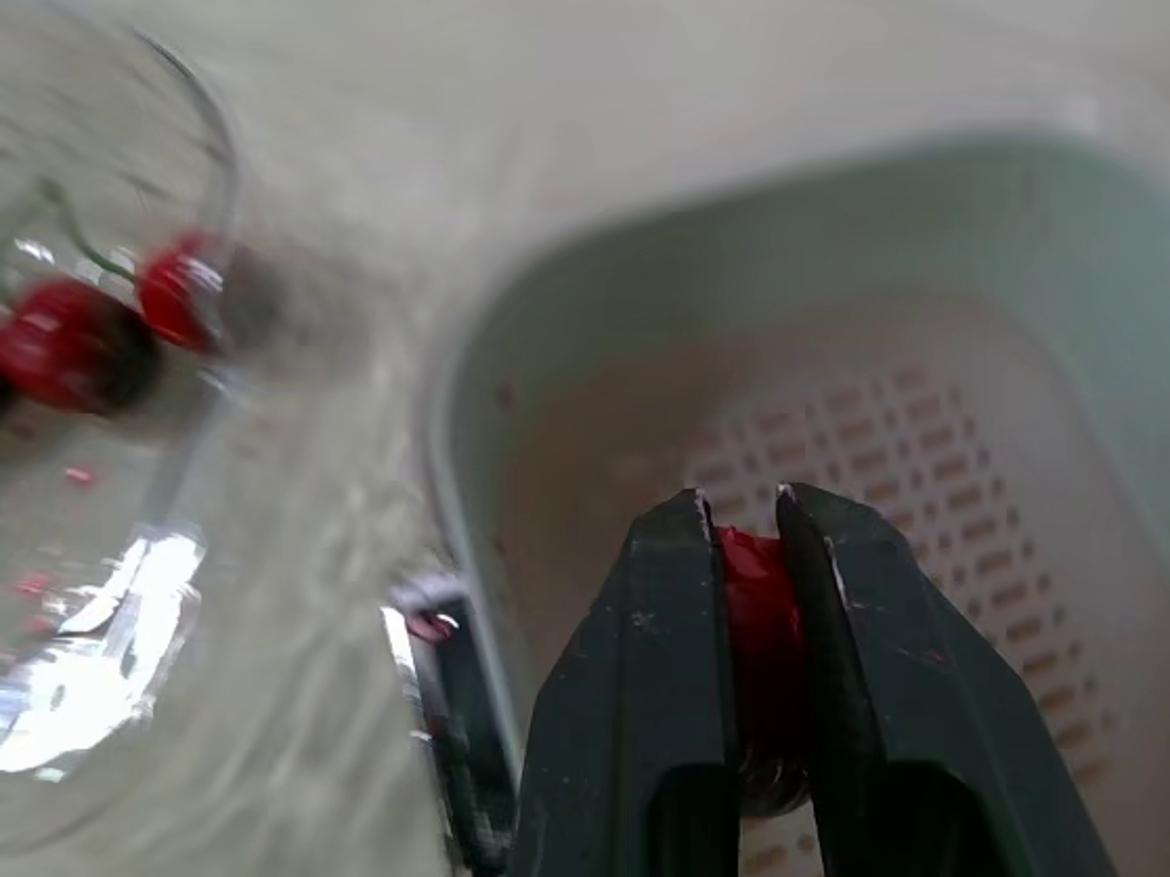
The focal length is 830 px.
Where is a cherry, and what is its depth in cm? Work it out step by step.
Position in the image: (76, 351)
Edge pixels: (47, 404), (109, 296)
Span in pixels = sqrt((109 - 47)^2 + (404 - 296)^2) = 125 px
Physical span: about 2.8 cm
Depth = focal length * physical span / span in pixels = 830 * 2.8 / 125 = 18.6 cm
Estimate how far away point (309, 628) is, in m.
0.172
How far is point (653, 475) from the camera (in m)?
0.188
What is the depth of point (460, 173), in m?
0.217
